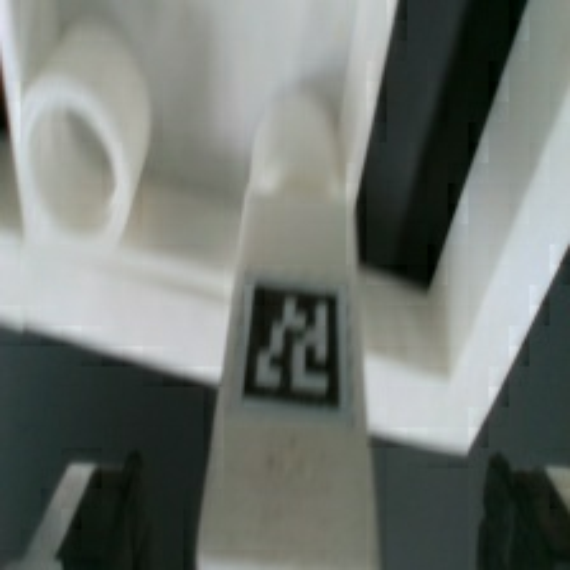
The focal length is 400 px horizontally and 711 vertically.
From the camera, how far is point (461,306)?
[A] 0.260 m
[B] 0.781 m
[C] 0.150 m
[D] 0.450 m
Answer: [C] 0.150 m
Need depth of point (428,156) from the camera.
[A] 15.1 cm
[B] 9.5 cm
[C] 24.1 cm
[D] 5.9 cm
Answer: [A] 15.1 cm
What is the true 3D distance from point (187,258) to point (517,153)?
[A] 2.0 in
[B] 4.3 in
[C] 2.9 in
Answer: [B] 4.3 in
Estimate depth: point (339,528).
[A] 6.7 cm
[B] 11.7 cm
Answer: [A] 6.7 cm
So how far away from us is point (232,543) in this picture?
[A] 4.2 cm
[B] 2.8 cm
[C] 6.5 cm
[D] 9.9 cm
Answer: [C] 6.5 cm
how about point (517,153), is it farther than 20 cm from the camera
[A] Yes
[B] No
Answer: [B] No
